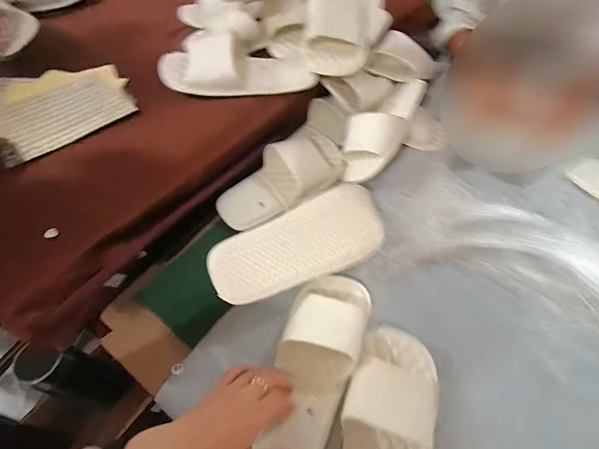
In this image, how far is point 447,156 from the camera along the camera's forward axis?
2.193 ft

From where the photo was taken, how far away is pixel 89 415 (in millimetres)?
581

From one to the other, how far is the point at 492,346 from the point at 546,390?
7.2 cm

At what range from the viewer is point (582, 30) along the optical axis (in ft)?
2.41

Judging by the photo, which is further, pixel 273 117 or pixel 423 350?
pixel 273 117

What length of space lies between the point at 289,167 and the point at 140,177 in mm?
225

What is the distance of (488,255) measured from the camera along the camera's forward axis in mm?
515

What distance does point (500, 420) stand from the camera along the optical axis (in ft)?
1.33

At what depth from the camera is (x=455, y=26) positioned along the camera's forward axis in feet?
2.67

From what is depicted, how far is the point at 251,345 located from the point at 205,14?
1.987 ft

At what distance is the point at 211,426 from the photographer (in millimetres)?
318

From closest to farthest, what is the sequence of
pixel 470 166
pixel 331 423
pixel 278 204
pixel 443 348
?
pixel 331 423 → pixel 443 348 → pixel 278 204 → pixel 470 166

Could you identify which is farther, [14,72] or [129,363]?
[14,72]

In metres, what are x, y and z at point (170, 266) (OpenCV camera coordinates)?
(-0.193, 0.063, 0.518)

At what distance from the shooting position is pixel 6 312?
37.3 cm

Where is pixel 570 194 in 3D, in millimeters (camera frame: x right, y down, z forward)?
(460, -50, 588)

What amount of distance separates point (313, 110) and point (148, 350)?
505mm

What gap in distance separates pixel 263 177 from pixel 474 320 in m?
0.38

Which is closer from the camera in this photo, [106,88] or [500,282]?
[500,282]

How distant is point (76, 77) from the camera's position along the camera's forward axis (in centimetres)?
60.6

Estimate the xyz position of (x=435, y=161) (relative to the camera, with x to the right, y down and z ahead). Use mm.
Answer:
(259, -120, 660)

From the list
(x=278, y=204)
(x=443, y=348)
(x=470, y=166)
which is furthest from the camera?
(x=470, y=166)

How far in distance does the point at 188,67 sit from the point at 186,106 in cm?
6.8
